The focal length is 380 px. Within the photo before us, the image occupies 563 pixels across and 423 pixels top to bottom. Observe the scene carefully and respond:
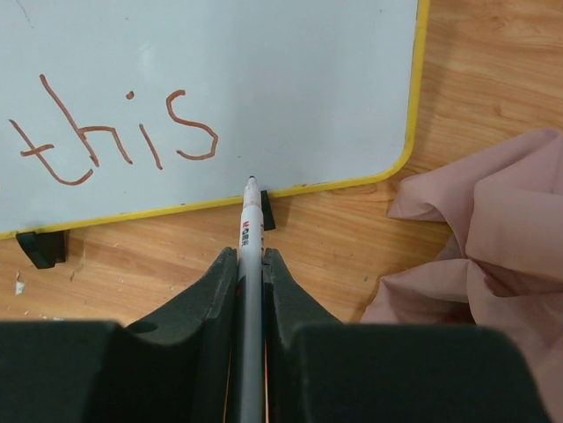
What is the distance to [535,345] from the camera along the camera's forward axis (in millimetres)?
156

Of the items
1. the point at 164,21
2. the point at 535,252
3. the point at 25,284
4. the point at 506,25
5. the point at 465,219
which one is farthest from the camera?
the point at 506,25

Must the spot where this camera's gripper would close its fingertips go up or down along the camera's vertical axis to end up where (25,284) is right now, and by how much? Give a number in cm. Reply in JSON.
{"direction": "down", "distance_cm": 3.6}

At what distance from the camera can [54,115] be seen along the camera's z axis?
20.3 cm

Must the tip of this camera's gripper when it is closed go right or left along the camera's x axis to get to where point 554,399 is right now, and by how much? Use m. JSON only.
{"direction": "right", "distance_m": 0.107}

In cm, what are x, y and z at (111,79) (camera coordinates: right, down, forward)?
(-8.9, -6.9, 19.3)

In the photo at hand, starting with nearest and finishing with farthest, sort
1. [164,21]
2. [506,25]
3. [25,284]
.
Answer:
1. [164,21]
2. [25,284]
3. [506,25]

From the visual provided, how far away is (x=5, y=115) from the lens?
0.200 metres

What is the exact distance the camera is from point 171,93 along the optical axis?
20.2 centimetres

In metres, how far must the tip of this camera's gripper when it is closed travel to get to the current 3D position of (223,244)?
0.130

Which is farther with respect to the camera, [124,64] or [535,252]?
[124,64]

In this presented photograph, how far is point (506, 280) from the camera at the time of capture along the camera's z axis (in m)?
0.183

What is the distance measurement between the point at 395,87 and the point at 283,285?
15.1 cm

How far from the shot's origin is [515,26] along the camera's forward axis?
29.9 cm

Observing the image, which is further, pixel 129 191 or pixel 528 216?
pixel 129 191

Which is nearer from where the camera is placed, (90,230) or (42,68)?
(42,68)

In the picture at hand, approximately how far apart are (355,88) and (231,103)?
0.226ft

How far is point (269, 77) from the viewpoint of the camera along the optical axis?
201mm

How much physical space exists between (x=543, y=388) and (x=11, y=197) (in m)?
0.296

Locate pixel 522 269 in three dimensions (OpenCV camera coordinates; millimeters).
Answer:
(97, 23, 155)

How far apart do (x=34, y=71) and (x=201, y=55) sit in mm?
86

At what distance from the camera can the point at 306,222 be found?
0.274 metres

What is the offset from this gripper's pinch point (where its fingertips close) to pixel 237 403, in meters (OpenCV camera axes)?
(0.001, 0.026, -0.060)

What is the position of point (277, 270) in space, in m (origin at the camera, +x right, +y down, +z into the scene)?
(-0.001, 0.018, 0.119)

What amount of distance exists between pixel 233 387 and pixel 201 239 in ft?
0.623

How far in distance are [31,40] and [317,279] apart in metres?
0.215

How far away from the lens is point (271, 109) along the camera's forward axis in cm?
21.3
